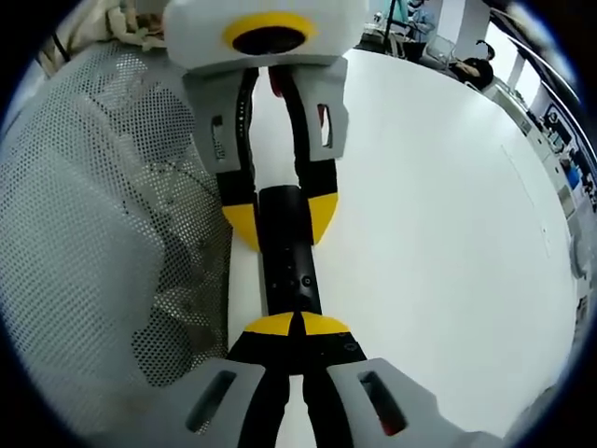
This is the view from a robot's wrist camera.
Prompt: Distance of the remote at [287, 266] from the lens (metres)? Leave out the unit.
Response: 0.142

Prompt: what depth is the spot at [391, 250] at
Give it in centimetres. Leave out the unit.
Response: 15.7

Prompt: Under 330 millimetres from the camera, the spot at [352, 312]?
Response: yes

